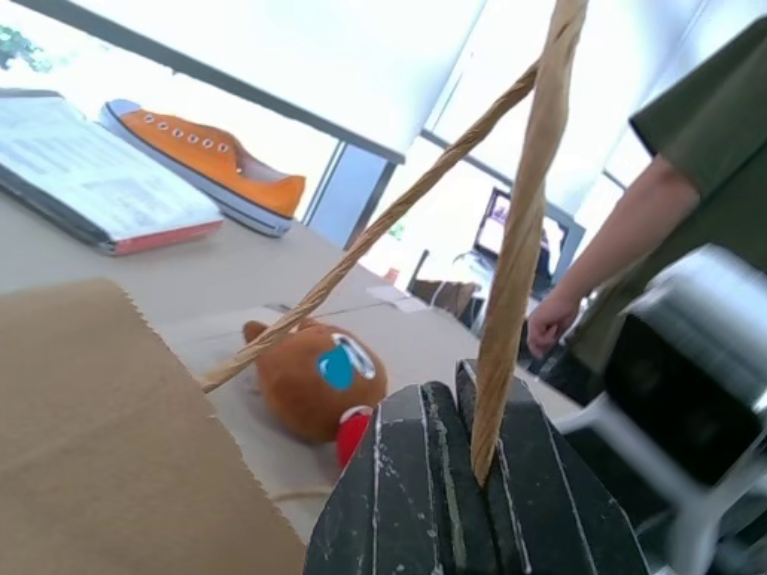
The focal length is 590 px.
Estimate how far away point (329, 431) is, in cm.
34.8
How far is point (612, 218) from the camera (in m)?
0.907
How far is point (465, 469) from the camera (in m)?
0.068
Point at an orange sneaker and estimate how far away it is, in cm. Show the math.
Position in the image: (256, 194)
Endpoints: (108, 103), (294, 213)
Size in pixels = √((294 − 108)² + (213 − 103)²) = 216 px
Actual size ≈ 24.9 cm
Depth = focal length × actual size ÷ size in pixels = 590 × 24.9 ÷ 216 = 68.0 cm
